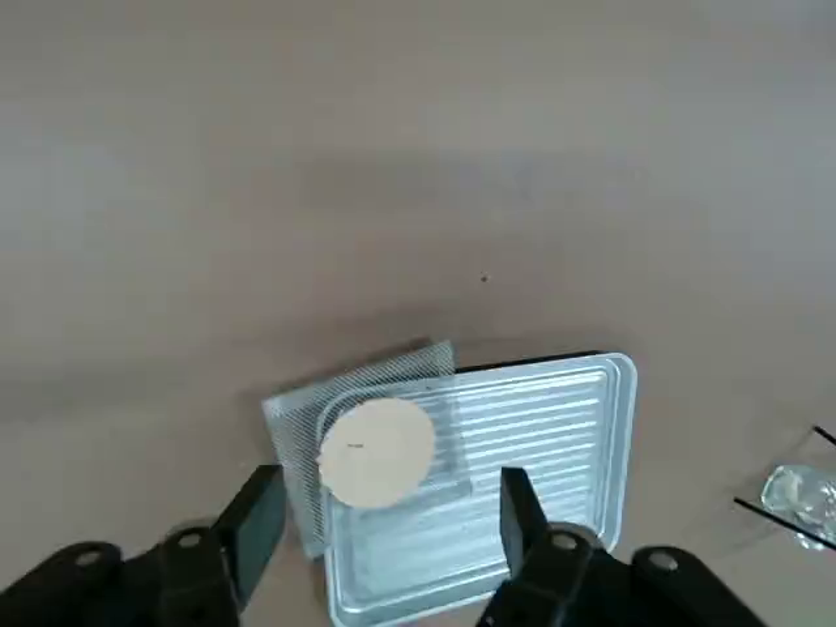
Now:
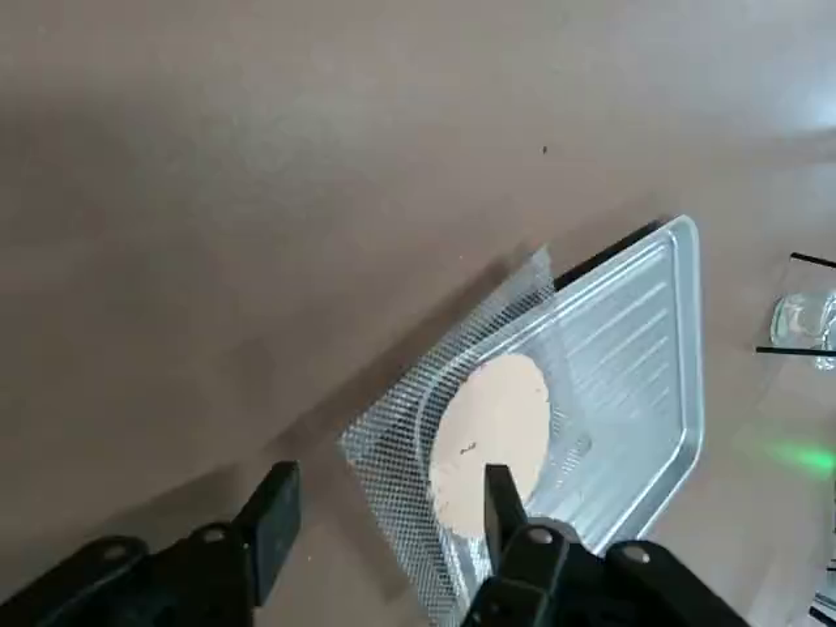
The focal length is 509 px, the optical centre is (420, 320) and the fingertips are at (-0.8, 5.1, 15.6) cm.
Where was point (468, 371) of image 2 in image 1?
[365, 399]
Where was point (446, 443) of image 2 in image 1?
[336, 435]
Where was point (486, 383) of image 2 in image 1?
[379, 412]
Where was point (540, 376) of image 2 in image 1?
[430, 426]
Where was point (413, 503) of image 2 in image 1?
[306, 461]
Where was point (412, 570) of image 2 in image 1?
[296, 503]
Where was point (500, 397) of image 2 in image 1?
[388, 425]
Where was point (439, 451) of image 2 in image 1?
[330, 438]
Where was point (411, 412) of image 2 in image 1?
[316, 407]
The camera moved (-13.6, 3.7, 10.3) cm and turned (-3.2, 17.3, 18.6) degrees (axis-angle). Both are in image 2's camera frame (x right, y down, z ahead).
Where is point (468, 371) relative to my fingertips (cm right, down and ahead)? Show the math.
Same point in image 1: (365, 399)
Lens distortion: small
With the camera's turn undone = (365, 399) rotated by (3.2, -17.3, -18.6) degrees = (230, 415)
Parallax in x = 230 - 468 = -238 px
Pixels from centre = 230 - 420 = -190 px
Depth = (focal length * move right - pixels from centre * move ahead) / parallax = (509 * (-13.6) - (-190) * 10.3) / (-238) = (-6922.4 - (-1957)) / (-238) = -4965.4 / (-238) = 20.9 cm
Right of the camera = (x - centre x) * depth / focal length = (468 - 420) * 20.9 / 509 = 2.0 cm
Down from the camera = (y - centre y) * depth / focal length = (371 - 320) * 20.9 / 509 = 2.1 cm
From the fingertips = (right, down, depth) - fingertips = (2.0, 2.1, 20.9) - (-0.8, 5.1, 15.6) = (2.8, -3.0, 5.3) cm
If I closed now, would that point be between the fingertips? no
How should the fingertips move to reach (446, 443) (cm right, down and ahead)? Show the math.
Same point in image 1: (336, 435)
Lens distortion: small
With the camera's turn undone = (336, 435) rotated by (3.2, -17.3, -18.6) degrees = (212, 463)
Parallax in x = 212 - 446 = -234 px
Pixels from centre = 212 - 420 = -208 px
Depth = (focal length * move right - pixels from centre * move ahead) / parallax = (509 * (-13.6) - (-208) * 10.3) / (-234) = (-6922.4 - (-2142.4)) / (-234) = -4780 / (-234) = 20.4 cm
Right of the camera = (x - centre x) * depth / focal length = (446 - 420) * 20.4 / 509 = 1.0 cm
Down from the camera = (y - centre y) * depth / focal length = (443 - 320) * 20.4 / 509 = 4.9 cm
From the fingertips = (right, down, depth) - fingertips = (1.0, 4.9, 20.4) - (-0.8, 5.1, 15.6) = (1.8, -0.2, 4.8) cm
If I closed now, would that point be between the fingertips? no
